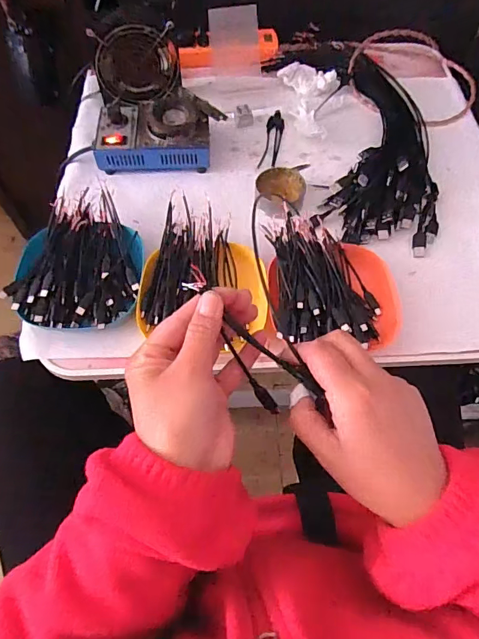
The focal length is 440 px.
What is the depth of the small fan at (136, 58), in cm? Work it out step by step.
Endpoints: (93, 63), (179, 63)
Physical span ≈ 12.3 cm
Span in the image = 179 − 93 = 86 px
Depth = focal length × physical span ÷ span in the image = 440 × 12.3 ÷ 86 = 62.9 cm
